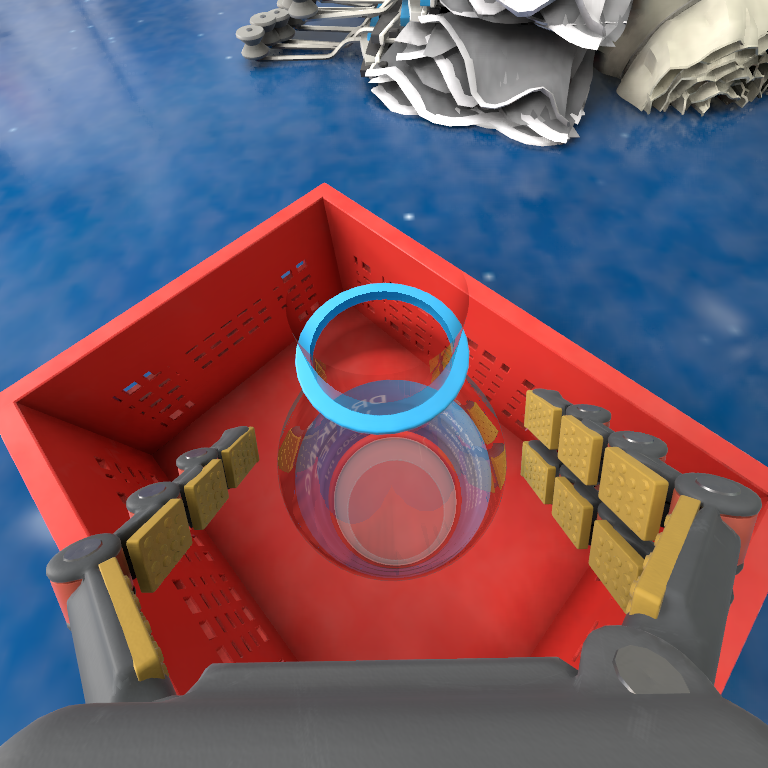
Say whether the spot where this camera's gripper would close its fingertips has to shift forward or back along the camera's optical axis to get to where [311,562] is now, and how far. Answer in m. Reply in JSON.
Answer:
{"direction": "forward", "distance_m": 0.155}

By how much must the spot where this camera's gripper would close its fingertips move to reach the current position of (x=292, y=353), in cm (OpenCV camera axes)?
(-11.5, -6.4, 25.7)

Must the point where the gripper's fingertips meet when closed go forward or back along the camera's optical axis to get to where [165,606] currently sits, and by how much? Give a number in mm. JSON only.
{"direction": "forward", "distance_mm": 40}

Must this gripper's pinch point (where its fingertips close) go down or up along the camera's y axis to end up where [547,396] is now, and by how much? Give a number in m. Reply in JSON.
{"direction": "up", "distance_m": 0.021}

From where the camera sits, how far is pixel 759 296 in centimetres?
44.6

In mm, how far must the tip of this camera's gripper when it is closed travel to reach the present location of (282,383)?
270

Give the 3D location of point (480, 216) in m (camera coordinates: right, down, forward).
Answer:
(0.150, -0.260, 0.533)

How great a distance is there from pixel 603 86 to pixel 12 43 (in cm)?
143.4

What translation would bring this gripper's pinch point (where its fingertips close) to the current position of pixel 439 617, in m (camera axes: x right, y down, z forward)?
(0.046, 0.176, 0.132)

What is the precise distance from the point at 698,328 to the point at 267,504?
551mm

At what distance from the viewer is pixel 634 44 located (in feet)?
2.123

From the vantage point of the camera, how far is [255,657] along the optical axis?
0.243 m

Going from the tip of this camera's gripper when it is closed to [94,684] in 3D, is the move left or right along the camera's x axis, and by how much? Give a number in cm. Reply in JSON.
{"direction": "left", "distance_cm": 5.5}

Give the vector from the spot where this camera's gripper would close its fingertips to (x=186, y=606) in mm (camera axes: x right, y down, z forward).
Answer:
(-131, 118, 56)

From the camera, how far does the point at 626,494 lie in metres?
0.095

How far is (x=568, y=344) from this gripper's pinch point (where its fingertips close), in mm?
159

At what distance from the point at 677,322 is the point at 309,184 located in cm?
58.2

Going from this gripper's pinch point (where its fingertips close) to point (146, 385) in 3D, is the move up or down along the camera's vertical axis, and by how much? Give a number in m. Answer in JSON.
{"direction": "up", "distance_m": 0.025}

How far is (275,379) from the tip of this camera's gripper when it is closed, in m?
0.277

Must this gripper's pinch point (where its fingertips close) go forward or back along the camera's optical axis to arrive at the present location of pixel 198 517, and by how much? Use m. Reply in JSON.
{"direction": "back", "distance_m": 0.046}
